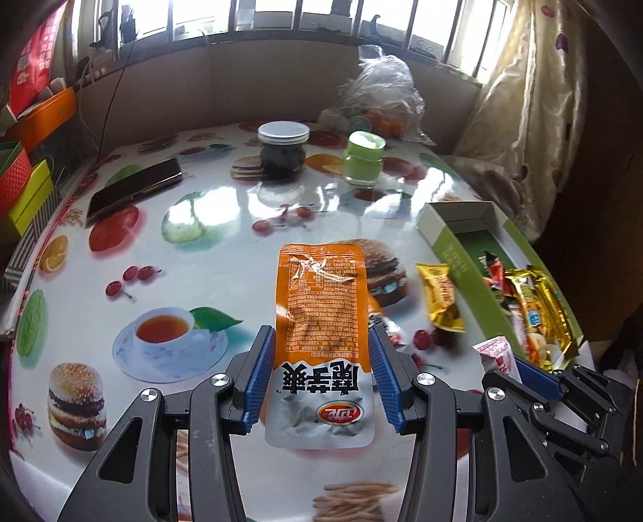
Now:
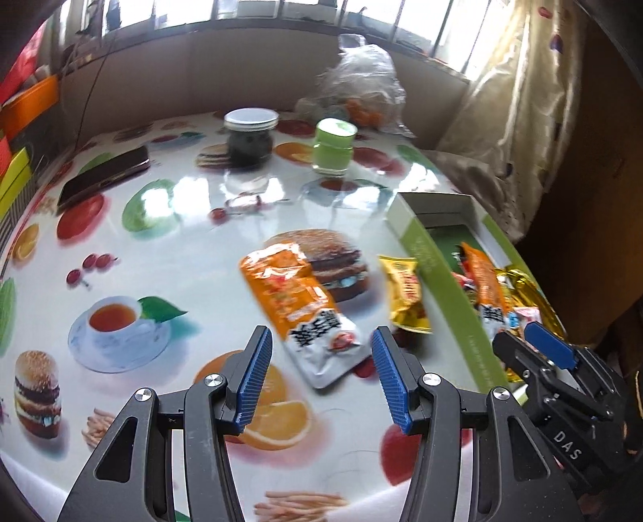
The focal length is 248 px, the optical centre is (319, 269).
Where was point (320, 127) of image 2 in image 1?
[351, 140]
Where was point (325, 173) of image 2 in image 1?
[357, 184]
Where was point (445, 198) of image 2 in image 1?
[470, 206]
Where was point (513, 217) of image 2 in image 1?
[529, 218]
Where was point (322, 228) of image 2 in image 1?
[362, 238]
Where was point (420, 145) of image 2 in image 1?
[439, 151]
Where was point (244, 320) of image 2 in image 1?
hidden
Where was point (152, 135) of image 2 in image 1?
[179, 147]
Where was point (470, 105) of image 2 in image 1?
[483, 108]
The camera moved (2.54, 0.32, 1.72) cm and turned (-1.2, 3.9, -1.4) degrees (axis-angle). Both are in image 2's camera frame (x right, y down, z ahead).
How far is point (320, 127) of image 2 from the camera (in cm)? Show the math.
Match in image 1: (351, 140)
Lens distortion: too large to triangulate
Estimated depth ≈ 26.6 cm
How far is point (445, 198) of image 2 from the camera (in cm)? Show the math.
Match in image 1: (470, 206)
Lens distortion: too large to triangulate
Estimated depth ≈ 27.9 cm
